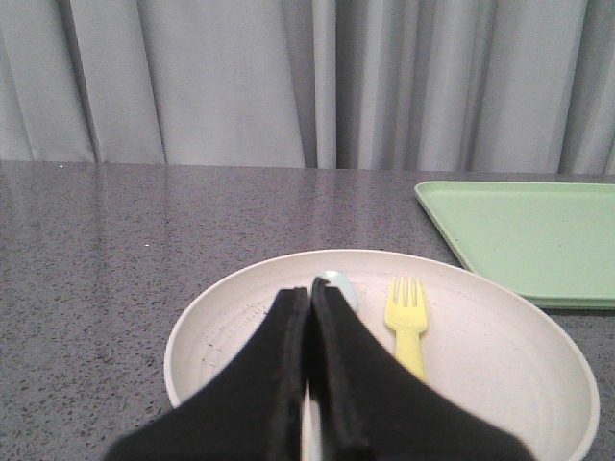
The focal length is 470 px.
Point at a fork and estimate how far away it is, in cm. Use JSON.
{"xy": [407, 321], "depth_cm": 28.6}
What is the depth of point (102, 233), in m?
0.425
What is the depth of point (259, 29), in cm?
59.7
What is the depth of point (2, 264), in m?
0.365
